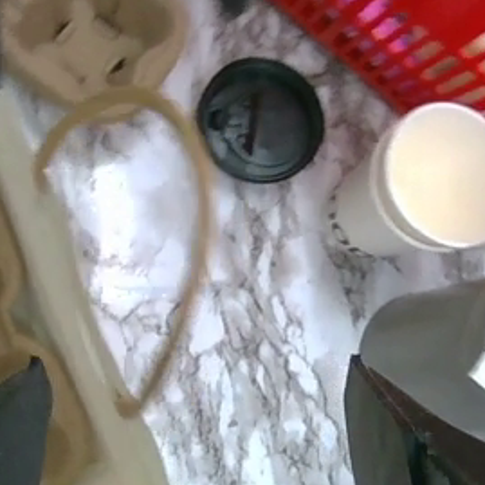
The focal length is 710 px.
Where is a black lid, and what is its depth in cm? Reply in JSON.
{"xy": [258, 110], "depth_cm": 51.7}
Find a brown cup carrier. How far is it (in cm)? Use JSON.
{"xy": [89, 26], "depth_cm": 48.4}
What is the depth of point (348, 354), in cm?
52.9
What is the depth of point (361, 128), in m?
0.55
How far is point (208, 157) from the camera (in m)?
0.51
